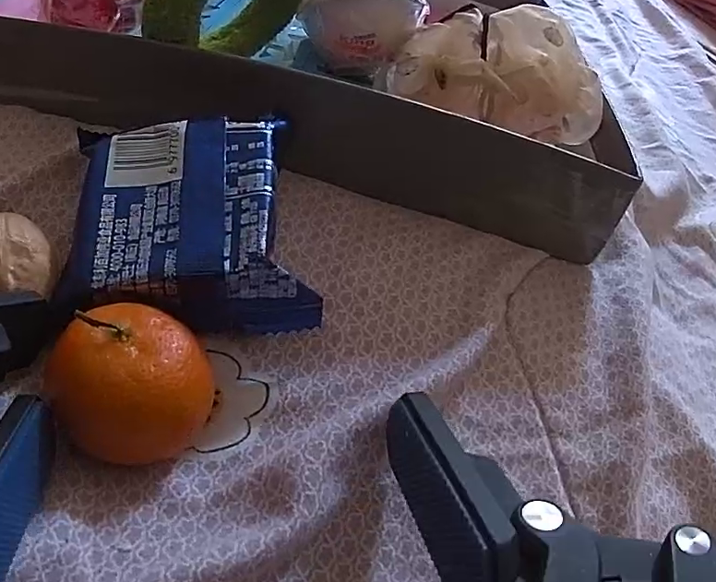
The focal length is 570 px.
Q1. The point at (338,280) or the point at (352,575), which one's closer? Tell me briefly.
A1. the point at (352,575)

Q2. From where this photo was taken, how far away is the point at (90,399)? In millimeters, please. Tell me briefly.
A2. 102 mm, roughly.

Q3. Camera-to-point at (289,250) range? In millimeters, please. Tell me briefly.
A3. I'd say 162 mm.

